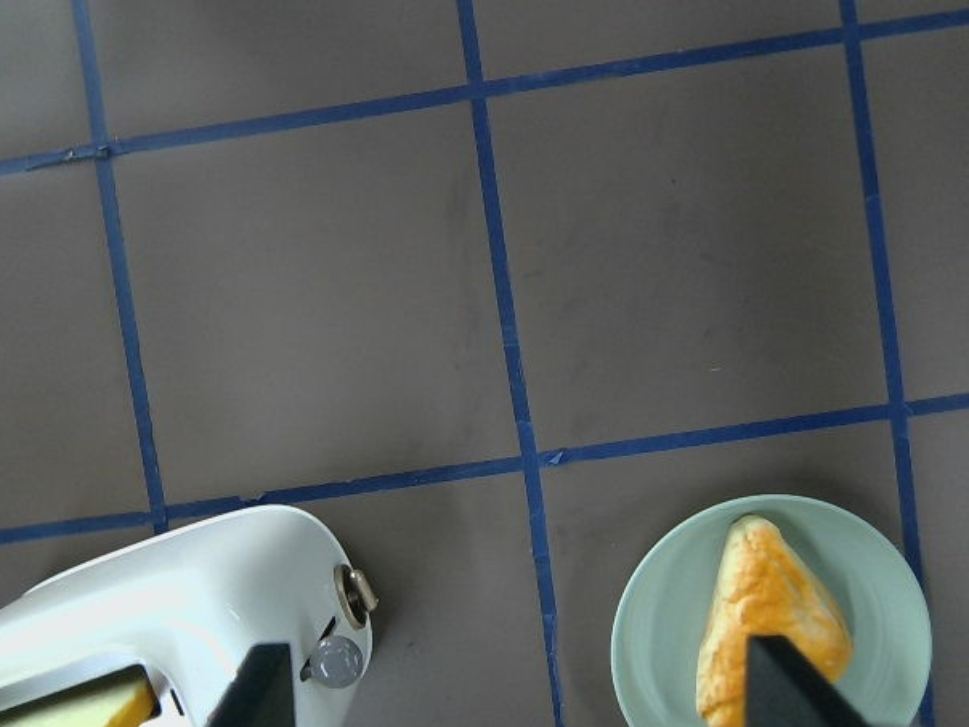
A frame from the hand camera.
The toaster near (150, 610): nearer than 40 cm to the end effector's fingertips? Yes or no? Yes.
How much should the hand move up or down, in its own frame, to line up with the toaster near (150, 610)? 5.7 cm down.
